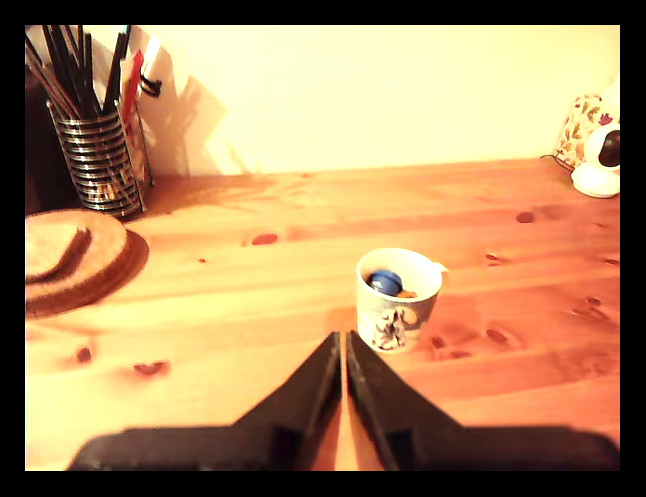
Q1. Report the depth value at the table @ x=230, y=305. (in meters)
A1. In camera coordinates, the table @ x=230, y=305 has a depth of 0.487 meters.

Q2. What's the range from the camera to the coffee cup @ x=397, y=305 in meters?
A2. From where the picture was taken, the coffee cup @ x=397, y=305 is about 0.388 meters away.

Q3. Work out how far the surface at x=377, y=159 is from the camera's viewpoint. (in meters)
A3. The z-distance from the camera to the surface at x=377, y=159 is 0.793 meters.

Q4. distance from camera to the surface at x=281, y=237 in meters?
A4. The surface at x=281, y=237 appears at a camera distance of 0.604 meters.

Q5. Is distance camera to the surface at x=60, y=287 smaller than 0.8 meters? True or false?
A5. true

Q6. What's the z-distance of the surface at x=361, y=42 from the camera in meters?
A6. The surface at x=361, y=42 appears at a camera distance of 0.663 meters.

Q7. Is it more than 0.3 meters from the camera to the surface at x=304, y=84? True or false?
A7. true

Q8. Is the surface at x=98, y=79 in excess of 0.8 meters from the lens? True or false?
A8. false

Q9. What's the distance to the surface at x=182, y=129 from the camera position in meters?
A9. The surface at x=182, y=129 is at a depth of 0.694 meters.

